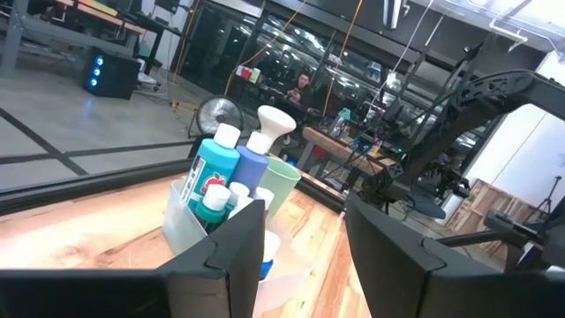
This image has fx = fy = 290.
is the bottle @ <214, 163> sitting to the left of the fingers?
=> yep
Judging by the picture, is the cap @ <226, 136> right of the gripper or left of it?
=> left
